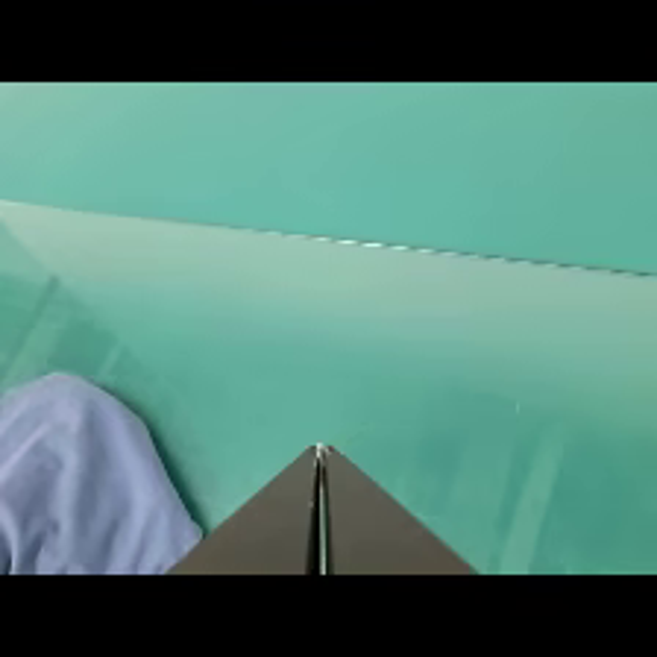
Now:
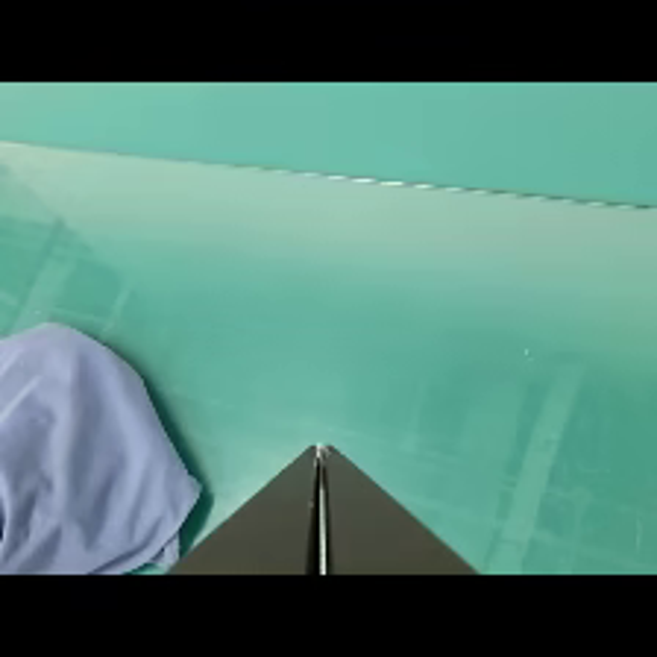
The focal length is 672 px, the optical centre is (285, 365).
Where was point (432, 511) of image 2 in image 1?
hidden
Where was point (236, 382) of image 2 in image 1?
[238, 431]
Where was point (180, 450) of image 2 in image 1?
[183, 497]
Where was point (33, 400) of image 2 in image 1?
[42, 446]
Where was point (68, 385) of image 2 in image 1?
[77, 432]
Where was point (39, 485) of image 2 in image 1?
[46, 527]
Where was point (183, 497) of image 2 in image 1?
[185, 541]
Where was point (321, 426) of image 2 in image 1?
hidden
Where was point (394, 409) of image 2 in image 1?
[389, 457]
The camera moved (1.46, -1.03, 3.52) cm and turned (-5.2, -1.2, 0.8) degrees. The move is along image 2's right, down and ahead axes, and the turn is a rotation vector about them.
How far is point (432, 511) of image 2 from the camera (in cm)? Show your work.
In image 1: hidden, so can't triangulate
Estimated depth ~ 53.5 cm
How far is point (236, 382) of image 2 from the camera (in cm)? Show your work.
In image 1: (238, 431)
Lens distortion: small
With the camera's turn undone = (238, 431) rotated by (5.2, 1.2, -0.8) degrees = (253, 370)
Parallax in x = 253 - 236 = 17 px
Pixels from centre = 253 - 285 = -32 px
Depth = (focal length * move right - pixels from centre * move ahead) / parallax = (672 * 1.46 - (-32) * 3.52) / 17 = (981.12 - (-112.64)) / 17 = 1093.76 / 17 = 64.3 cm
